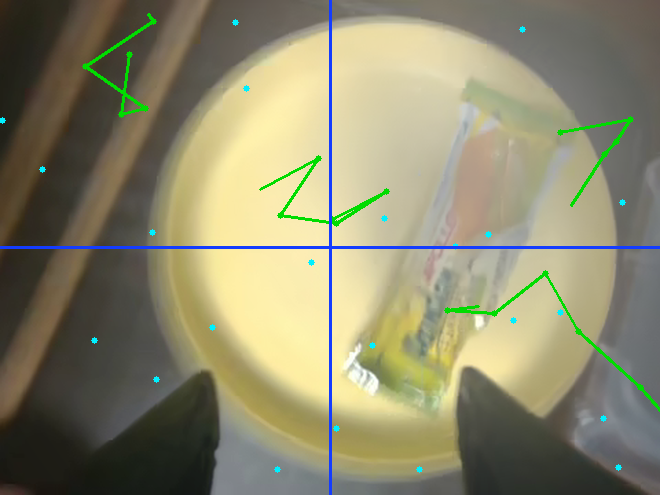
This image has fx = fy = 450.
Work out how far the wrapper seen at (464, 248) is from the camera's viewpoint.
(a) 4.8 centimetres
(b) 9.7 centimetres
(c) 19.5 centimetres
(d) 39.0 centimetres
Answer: c
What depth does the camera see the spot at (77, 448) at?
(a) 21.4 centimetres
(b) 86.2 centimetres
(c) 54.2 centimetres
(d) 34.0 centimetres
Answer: a
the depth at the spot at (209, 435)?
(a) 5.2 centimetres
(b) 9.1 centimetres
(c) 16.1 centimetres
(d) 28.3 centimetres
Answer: b
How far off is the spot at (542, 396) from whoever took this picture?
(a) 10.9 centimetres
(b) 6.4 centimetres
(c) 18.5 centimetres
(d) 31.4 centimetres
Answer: c
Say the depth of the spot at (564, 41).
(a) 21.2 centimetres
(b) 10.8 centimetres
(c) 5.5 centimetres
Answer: a
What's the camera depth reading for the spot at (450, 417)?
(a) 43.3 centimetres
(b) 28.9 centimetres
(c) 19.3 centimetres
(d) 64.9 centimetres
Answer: c
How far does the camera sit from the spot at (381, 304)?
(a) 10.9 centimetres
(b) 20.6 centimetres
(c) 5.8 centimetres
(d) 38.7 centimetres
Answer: b
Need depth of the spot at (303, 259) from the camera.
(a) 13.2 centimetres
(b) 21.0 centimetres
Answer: b
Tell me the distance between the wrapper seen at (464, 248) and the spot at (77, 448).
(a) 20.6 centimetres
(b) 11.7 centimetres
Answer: a
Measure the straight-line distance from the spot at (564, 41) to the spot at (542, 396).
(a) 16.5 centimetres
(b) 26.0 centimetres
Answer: a
